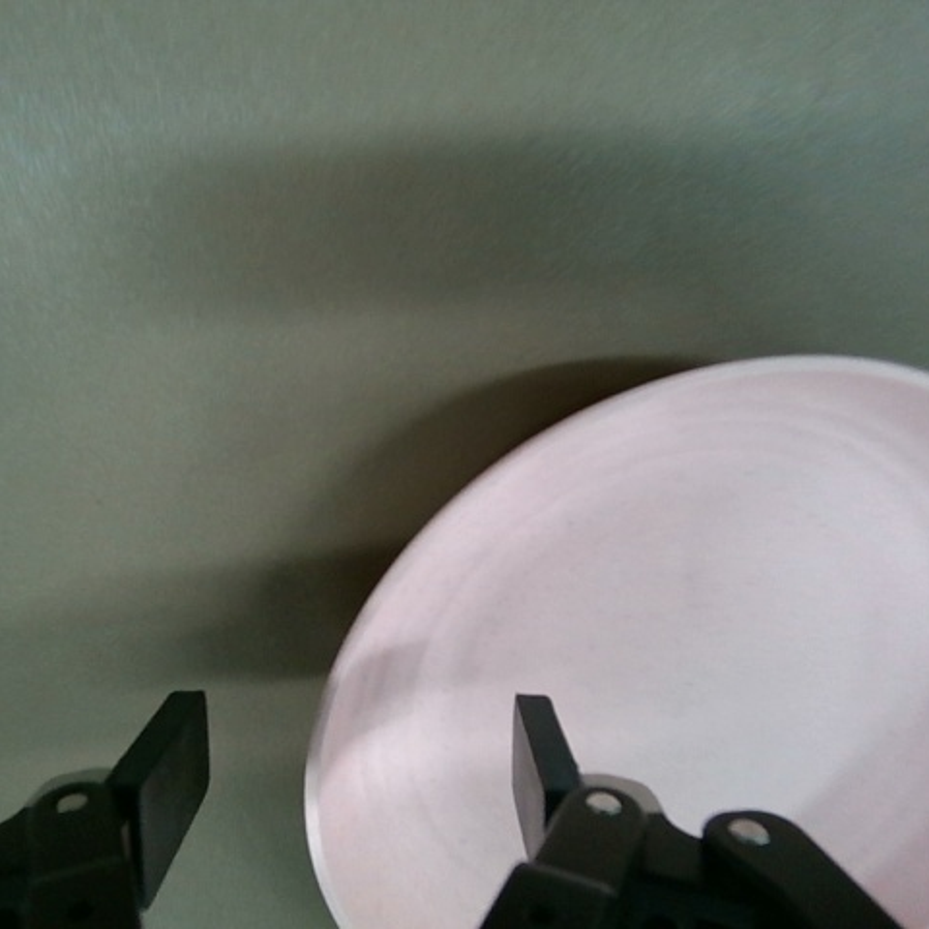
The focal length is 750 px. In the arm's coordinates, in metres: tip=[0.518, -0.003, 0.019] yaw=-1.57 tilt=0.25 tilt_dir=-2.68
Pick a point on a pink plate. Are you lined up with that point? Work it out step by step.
Pink plate: at (749, 566)
Going straight down, the gripper lands at: (354, 722)
Offset right in the picture ≈ 0.105 m
Offset up in the picture ≈ 0.025 m
Picture right, in the arm's axes = (cos(yaw), sin(yaw)) = (cos(-1.57), sin(-1.57)) = (0.001, -1.000)
Picture up, in the arm's axes = (-sin(yaw), cos(yaw)) = (1.000, 0.001)
Move = offset right · picture right + offset up · picture up = 0.105 · (0.001, -1.000) + 0.025 · (1.000, 0.001) = (0.025, -0.105) m
New position = tip + move = (0.518, -0.003) + (0.025, -0.105) = (0.543, -0.108) m
Distance to move = √(0.025² + (-0.105)²) = 0.108 m
Lined up (within 0.02 m)? 0.108 ≥ 0.02, so no
